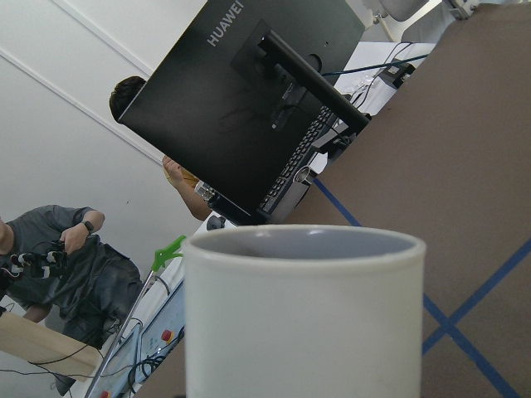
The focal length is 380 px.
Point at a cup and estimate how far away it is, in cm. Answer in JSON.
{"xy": [301, 311], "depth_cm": 9.9}
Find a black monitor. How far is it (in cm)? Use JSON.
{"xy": [221, 107], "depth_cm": 73.8}
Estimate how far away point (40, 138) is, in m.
2.368
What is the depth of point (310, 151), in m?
1.040
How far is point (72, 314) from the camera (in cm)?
179.6
